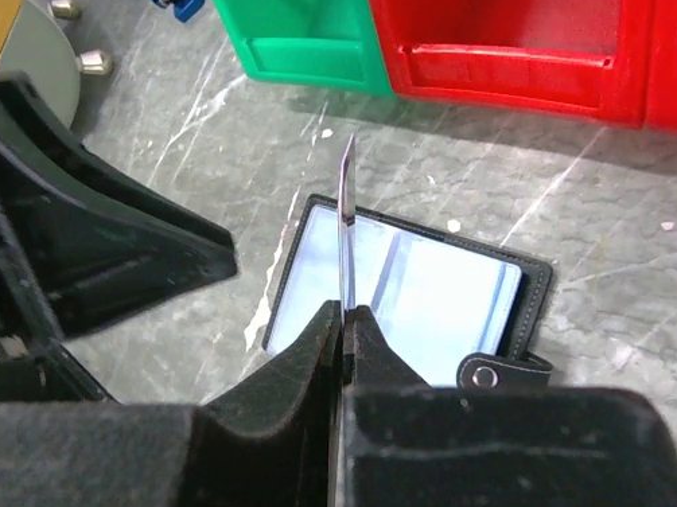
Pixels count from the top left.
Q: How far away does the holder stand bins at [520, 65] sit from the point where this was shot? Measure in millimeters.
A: Maybe 212 millimeters.
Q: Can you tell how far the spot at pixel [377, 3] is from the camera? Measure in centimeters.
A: Depth: 23.6 centimeters.
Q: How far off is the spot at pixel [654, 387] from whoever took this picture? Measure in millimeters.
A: Estimated at 205 millimeters.
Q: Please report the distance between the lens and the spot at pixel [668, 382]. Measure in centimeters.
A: It's roughly 20.2 centimeters from the lens.
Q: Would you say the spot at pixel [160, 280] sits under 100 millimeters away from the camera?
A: nope
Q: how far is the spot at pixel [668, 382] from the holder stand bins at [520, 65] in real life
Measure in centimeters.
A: Estimated: 14.1 centimeters.
